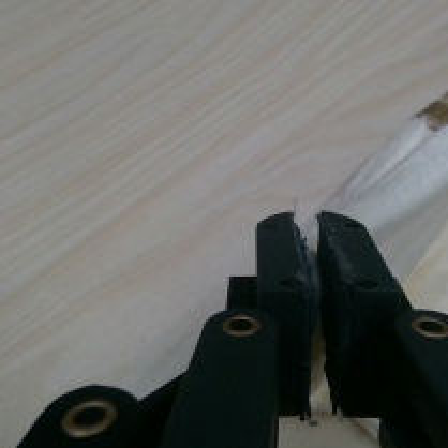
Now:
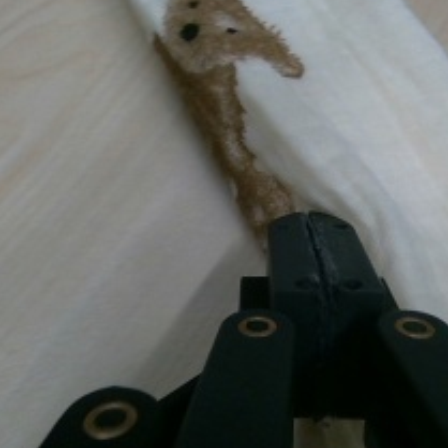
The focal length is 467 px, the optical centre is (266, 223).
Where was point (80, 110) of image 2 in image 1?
hidden
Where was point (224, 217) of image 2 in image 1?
hidden
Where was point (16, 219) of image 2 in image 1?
hidden
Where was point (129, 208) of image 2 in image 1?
hidden
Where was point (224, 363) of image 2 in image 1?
on the gripper
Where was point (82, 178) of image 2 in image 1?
hidden
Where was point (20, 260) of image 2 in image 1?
hidden
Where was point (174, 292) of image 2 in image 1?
hidden
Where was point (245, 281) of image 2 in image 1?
on the gripper
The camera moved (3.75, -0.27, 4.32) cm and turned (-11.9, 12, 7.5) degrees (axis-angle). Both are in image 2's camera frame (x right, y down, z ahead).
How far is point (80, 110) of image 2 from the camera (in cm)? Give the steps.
In image 1: hidden, so can't triangulate
Depth ≈ 13.1 cm
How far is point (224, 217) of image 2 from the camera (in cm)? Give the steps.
In image 1: hidden, so can't triangulate
Depth ≈ 11.8 cm
